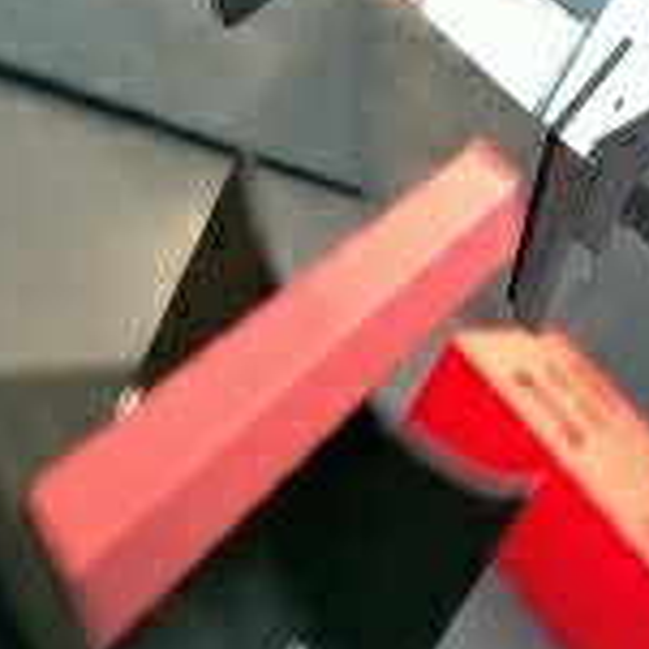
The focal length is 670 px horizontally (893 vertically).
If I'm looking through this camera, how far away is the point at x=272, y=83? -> about 20.9 inches
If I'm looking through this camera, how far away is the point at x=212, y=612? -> about 7.2 inches
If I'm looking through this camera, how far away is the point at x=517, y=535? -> about 12.3 inches
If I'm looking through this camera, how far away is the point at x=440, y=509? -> about 7.2 inches
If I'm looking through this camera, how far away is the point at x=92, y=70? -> about 14.7 inches
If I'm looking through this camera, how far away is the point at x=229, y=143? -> about 18.9 inches
